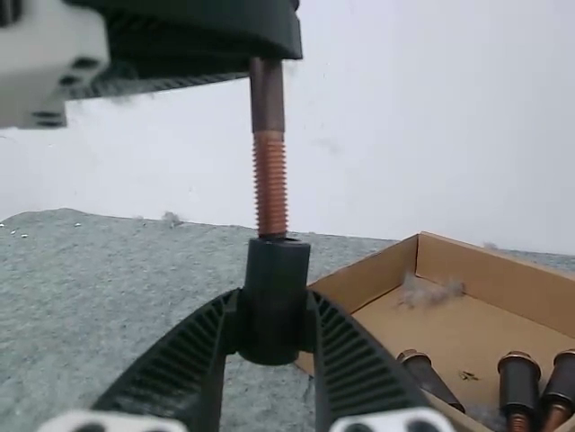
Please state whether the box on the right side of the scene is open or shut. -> It is open.
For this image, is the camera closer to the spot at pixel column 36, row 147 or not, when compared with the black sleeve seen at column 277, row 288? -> no
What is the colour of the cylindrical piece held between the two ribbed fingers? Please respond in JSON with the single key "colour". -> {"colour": "black"}
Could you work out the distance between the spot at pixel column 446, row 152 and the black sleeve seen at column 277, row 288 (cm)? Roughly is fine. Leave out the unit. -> 32
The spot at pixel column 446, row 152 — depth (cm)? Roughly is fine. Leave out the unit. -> 38
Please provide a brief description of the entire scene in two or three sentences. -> Two ribbed black gripper fingers hold a black cylindrical piece, while a copper-coloured threaded rod extends down to it from a dark mechanism above. To the right, an open cardboard box contains several similar black cylinders, some with copper-coloured threaded ends. The box rests on a grey, textured surface in front of a plain pale wall.
